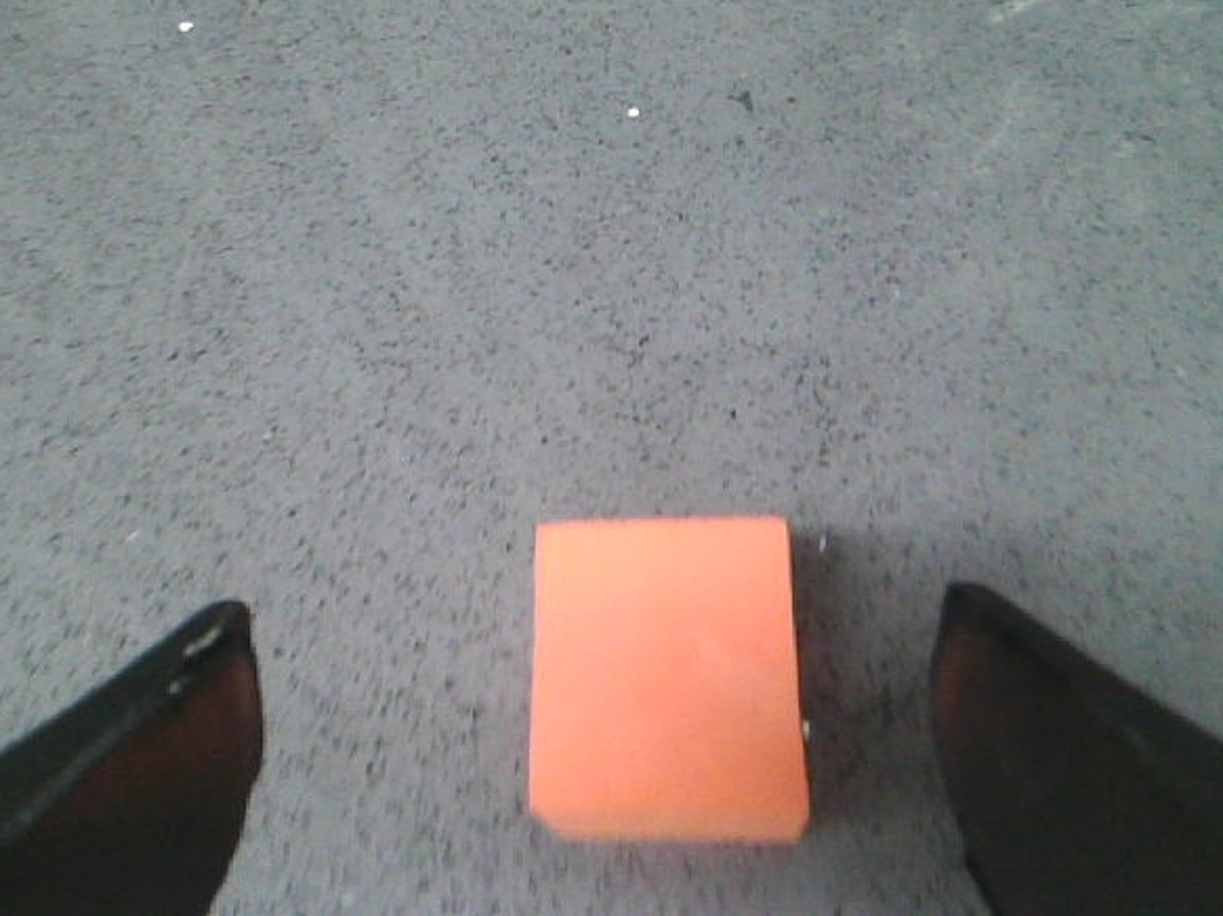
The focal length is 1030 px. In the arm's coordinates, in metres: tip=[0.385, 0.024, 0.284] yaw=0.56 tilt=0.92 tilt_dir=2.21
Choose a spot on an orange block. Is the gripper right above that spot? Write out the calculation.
Orange block: pixel (667, 673)
Where the gripper would land: (680, 835)
Gap right in the picture ≈ -0.001 m
Gap up in the picture ≈ 0.031 m
Picture right, in the arm's axes = (cos(yaw), sin(yaw)) = (cos(0.56), sin(0.56)) = (0.847, 0.531)
Picture up, in the arm's axes = (-sin(yaw), cos(yaw)) = (-0.531, 0.847)
Move = gap right × picture right + gap up × picture up = -0.001 × (0.847, 0.531) + 0.031 × (-0.531, 0.847) = (-0.017, 0.026) m
New position = tip + move = (0.385, 0.024) + (-0.017, 0.026) = (0.368, 0.050) m
Length of the move = √((-0.017)² + 0.026²) = 0.031 m
Lined up (within 0.02 m)? 0.031 ≥ 0.02, so no
